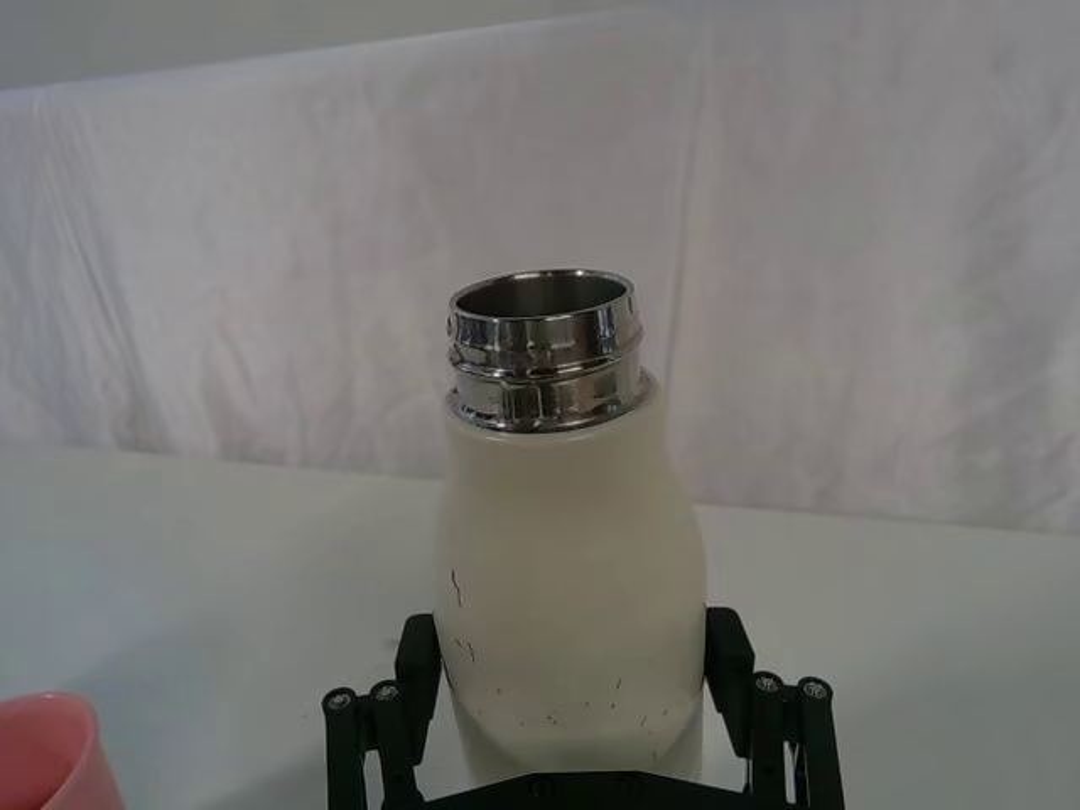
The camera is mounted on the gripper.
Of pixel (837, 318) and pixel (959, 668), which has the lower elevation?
pixel (959, 668)
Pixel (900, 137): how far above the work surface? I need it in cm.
~22.1 centimeters
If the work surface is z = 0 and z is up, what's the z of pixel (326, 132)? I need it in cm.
~24.8 centimeters
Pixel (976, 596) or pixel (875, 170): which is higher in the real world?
pixel (875, 170)
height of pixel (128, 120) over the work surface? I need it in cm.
~27.0 centimeters
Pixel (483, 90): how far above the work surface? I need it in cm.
~26.6 centimeters
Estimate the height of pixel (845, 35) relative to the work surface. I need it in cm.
~27.7 centimeters
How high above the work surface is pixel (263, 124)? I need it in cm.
~25.7 centimeters
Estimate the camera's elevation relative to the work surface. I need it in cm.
~26.9 centimeters
